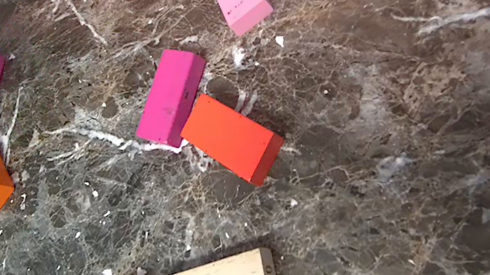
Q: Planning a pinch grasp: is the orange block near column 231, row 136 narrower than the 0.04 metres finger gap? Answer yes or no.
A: yes
